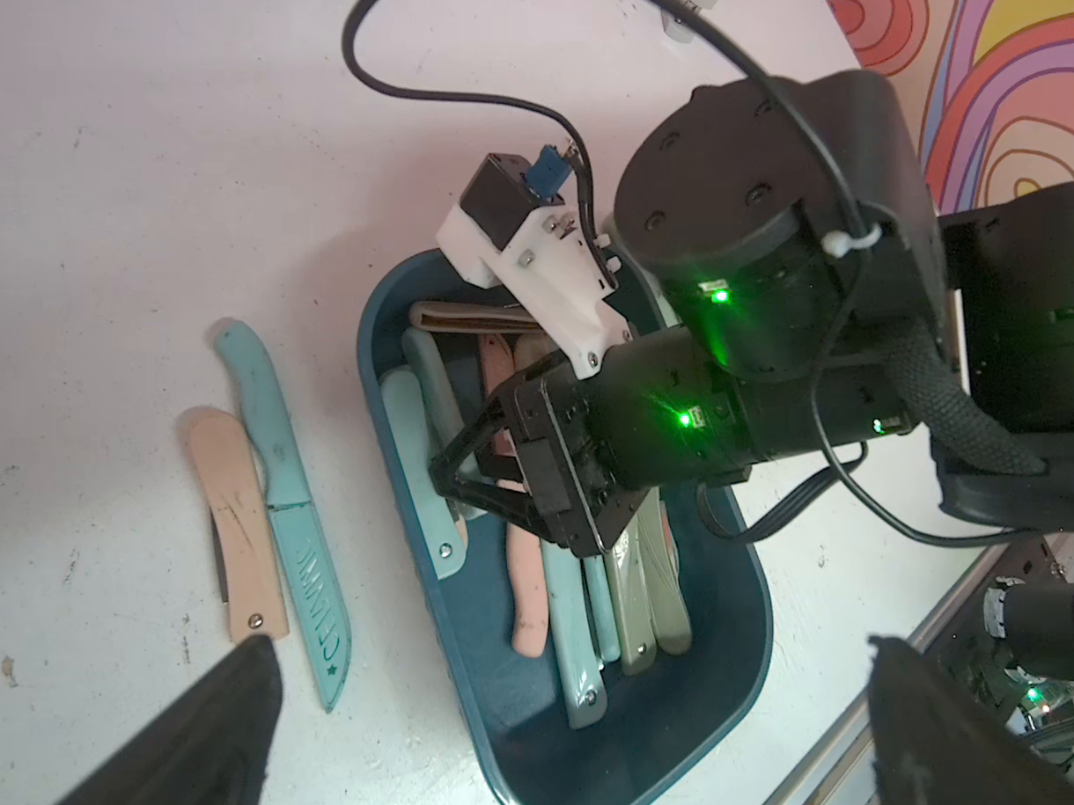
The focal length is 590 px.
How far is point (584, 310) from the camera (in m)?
0.231
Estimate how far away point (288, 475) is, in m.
0.268
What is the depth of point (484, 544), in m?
0.304
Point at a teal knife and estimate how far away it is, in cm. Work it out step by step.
Pixel: (296, 525)
Opposite edges: (234, 322), (343, 687)
Size in the image = sqrt((343 - 234)^2 + (687 - 322)^2) = 381 px
Physical size: about 16.2 cm
Depth = focal length * physical size / size in the image = 590 * 16.2 / 381 = 25.1 cm
